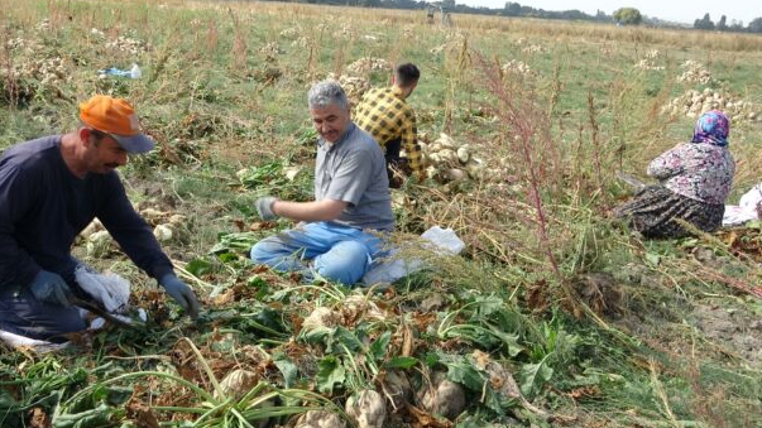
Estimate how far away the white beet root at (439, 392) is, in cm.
268.9
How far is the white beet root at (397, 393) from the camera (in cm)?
266.8
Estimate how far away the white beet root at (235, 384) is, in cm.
252.5
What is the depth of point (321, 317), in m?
2.936
